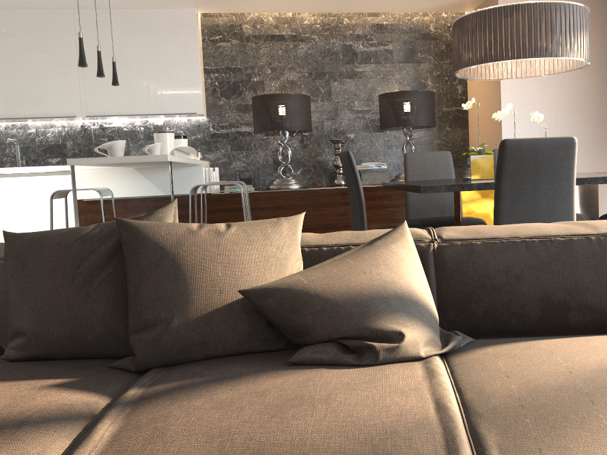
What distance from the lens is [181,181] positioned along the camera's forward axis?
5.80m

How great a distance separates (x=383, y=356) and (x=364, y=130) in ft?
18.0

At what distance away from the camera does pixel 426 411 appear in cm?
106

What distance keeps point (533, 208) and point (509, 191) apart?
14 centimetres

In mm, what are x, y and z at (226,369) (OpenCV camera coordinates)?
(-161, 300, 1304)

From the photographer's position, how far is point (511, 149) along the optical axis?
257 centimetres

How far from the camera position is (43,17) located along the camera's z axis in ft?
19.5

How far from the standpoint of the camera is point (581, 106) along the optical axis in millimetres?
5768

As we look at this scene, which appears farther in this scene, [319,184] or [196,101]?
[319,184]

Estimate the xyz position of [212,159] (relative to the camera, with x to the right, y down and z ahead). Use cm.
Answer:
(-95, -73, 649)

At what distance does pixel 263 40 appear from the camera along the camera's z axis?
641 centimetres

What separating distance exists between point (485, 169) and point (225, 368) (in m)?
2.58

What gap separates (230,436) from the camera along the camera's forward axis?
1.03 m

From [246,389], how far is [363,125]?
561 cm

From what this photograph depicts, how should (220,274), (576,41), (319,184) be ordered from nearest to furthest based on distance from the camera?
(220,274) < (576,41) < (319,184)

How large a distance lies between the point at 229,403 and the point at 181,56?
17.7 ft

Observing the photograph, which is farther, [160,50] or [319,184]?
[319,184]

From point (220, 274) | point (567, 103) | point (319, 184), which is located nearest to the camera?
point (220, 274)

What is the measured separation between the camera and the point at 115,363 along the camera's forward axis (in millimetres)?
1432

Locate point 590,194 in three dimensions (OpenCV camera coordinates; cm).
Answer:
(176, -20, 353)

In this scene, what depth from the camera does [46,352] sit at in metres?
1.52

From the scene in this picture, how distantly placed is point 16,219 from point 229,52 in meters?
2.62
